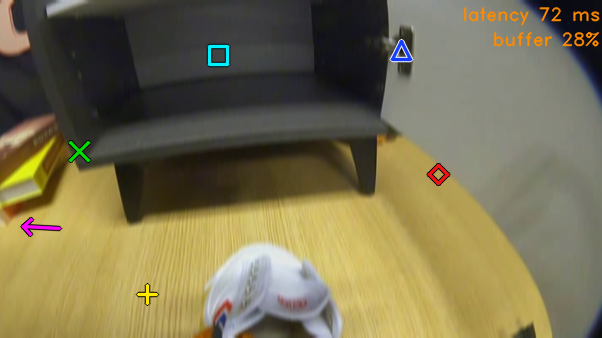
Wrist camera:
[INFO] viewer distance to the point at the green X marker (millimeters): 211
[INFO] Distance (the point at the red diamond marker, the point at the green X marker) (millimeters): 525
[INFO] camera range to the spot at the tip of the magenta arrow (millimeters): 248
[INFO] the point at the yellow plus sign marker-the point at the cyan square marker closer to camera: point at the yellow plus sign marker
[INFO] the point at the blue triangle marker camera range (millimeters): 265
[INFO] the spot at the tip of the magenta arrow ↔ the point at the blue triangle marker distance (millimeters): 582
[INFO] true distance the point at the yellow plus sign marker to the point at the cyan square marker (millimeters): 471
